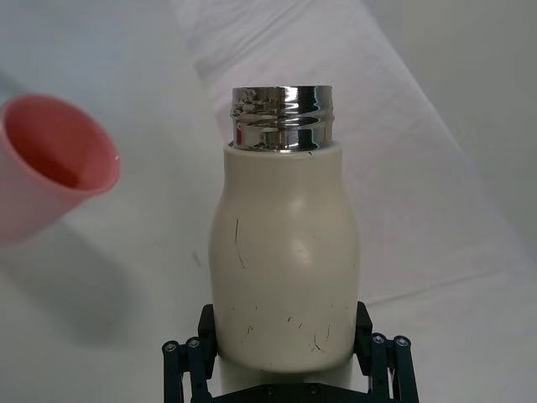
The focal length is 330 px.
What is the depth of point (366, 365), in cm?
14.6
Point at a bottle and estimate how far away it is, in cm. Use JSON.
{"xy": [284, 245], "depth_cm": 12.1}
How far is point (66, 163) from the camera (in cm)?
22.3
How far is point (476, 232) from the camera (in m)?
0.421
